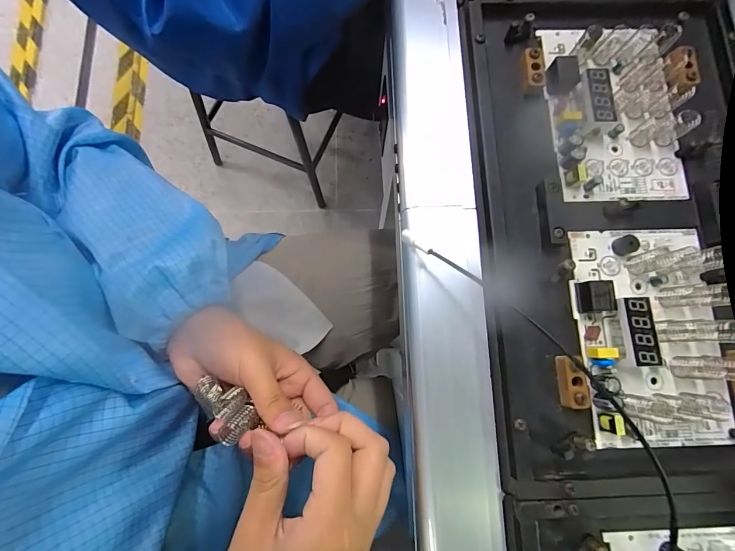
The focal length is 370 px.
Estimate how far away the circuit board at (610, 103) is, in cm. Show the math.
Edge pixels: (616, 26), (616, 201)
Physical size ≈ 12.2 cm
Size in the image = 201 − 26 = 175 px
Distance from the camera = focal length × physical size ÷ size in the image = 370 × 12.2 ÷ 175 = 25.8 cm
